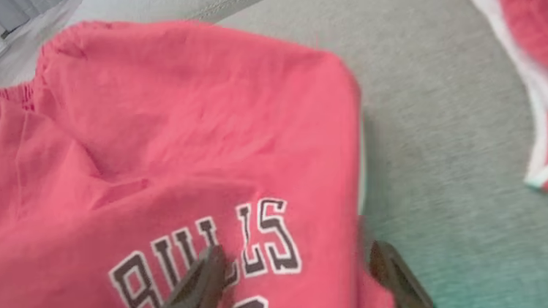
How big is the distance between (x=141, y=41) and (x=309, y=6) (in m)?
0.116

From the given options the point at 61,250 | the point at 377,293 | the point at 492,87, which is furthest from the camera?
the point at 492,87

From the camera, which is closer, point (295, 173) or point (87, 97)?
point (295, 173)

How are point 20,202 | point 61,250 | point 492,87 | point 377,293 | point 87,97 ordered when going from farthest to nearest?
point 87,97
point 20,202
point 492,87
point 61,250
point 377,293

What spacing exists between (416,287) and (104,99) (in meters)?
0.163

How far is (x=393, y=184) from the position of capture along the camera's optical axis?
0.391 ft

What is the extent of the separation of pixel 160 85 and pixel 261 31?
0.313ft

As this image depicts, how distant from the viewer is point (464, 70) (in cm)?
14.3

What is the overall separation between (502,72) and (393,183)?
0.198ft

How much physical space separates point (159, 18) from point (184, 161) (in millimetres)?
422

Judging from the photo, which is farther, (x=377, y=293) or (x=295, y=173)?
(x=295, y=173)

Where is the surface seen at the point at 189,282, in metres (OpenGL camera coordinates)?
(-0.022, -0.033, -0.089)

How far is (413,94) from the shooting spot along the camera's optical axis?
0.476ft

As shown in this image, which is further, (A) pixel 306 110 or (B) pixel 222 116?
(B) pixel 222 116

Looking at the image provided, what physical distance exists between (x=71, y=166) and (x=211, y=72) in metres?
0.071

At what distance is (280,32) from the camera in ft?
0.762

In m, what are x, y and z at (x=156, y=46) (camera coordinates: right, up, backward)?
(-0.052, 0.047, -0.177)

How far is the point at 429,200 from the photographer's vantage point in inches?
4.33

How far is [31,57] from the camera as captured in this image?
2.487 m

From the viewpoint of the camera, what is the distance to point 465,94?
13.4 centimetres

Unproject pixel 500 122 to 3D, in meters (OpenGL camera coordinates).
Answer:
(0.075, 0.011, -0.120)

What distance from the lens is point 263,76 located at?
0.497 feet

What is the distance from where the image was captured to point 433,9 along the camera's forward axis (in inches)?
7.20
